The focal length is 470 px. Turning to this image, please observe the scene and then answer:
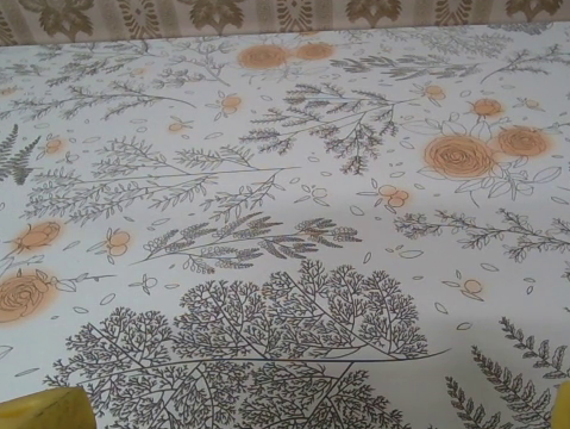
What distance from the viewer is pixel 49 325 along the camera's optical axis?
21.1cm

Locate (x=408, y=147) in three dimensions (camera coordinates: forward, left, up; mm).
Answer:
(275, -74, 40)

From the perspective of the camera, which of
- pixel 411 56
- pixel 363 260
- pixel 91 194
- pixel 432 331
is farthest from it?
pixel 411 56

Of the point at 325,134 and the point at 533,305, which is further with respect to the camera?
the point at 325,134

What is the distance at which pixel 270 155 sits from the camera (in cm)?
28.2

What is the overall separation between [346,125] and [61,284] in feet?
0.606

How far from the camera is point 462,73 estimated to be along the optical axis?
328mm

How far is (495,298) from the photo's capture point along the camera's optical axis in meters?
0.196

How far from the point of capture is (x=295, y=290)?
0.692ft

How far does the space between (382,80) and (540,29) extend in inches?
6.02

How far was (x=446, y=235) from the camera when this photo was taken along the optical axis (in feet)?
0.735

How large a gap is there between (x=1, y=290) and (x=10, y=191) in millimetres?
76

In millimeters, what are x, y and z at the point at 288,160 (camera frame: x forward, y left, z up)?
(277, -3, 32)

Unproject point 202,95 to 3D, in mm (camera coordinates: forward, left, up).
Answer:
(337, 58, 84)

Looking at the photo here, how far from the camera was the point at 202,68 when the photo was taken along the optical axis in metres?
0.365

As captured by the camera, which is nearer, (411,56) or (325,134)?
(325,134)

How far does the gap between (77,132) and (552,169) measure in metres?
0.296

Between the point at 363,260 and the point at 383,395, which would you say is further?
the point at 363,260

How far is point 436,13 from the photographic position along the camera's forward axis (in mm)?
414

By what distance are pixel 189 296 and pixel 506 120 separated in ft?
0.716

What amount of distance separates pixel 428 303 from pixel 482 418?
0.052 metres

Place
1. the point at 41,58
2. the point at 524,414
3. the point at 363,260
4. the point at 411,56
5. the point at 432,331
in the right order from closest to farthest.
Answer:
the point at 524,414
the point at 432,331
the point at 363,260
the point at 411,56
the point at 41,58

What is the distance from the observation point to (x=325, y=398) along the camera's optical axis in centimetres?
17.4
